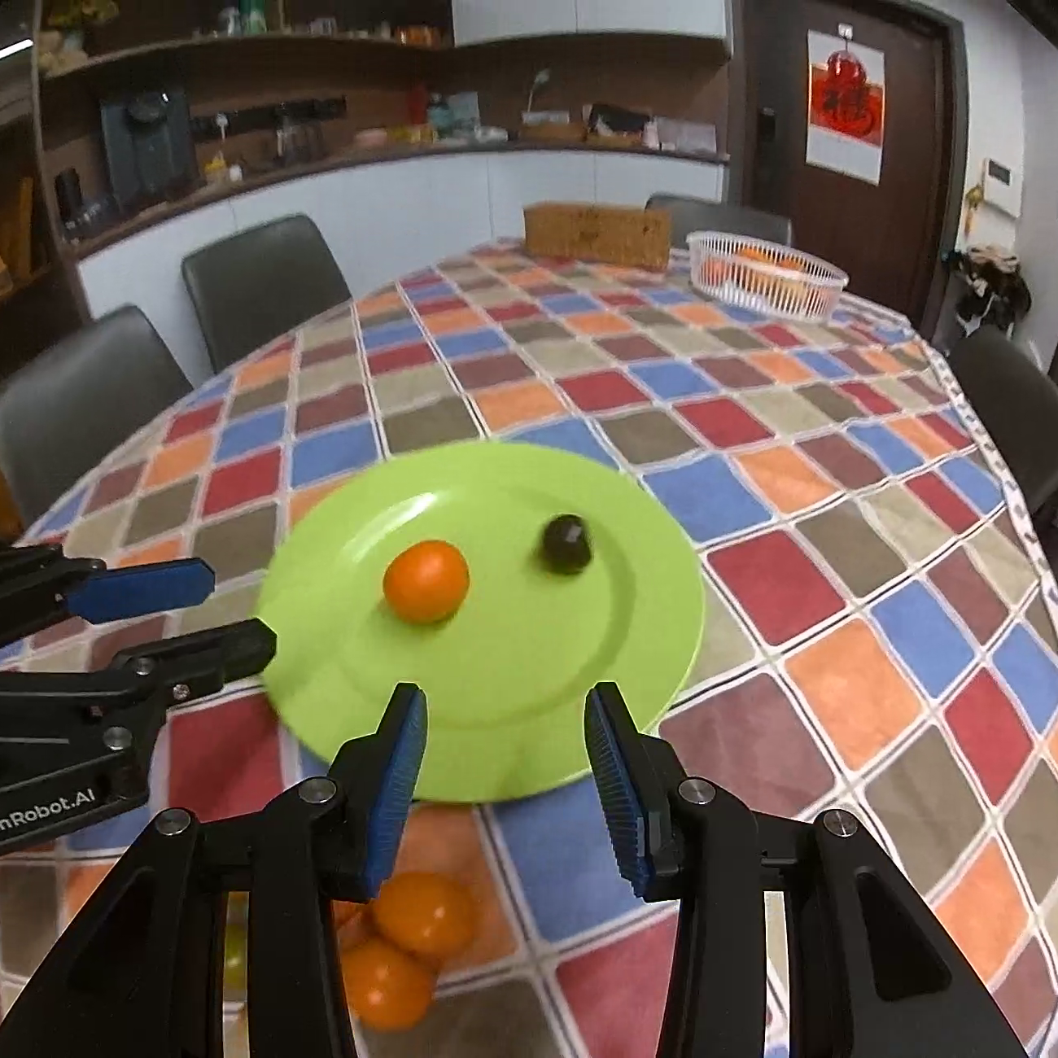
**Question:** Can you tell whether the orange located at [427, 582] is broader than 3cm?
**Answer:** yes

